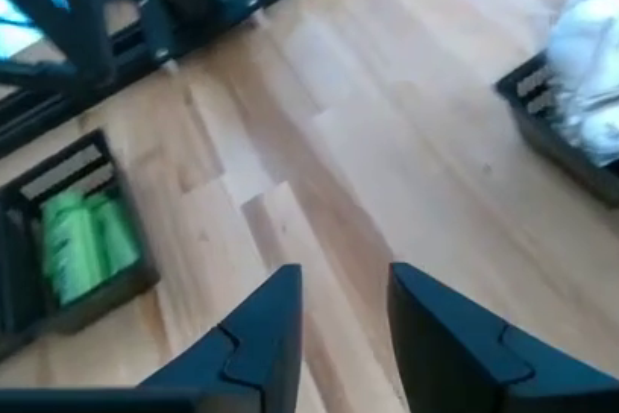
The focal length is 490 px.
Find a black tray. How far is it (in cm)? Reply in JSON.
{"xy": [81, 167], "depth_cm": 44.2}
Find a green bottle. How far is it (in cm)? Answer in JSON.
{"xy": [72, 243], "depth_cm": 37.9}
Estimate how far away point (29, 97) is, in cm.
54.7
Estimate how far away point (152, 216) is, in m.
0.43
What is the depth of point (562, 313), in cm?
29.6
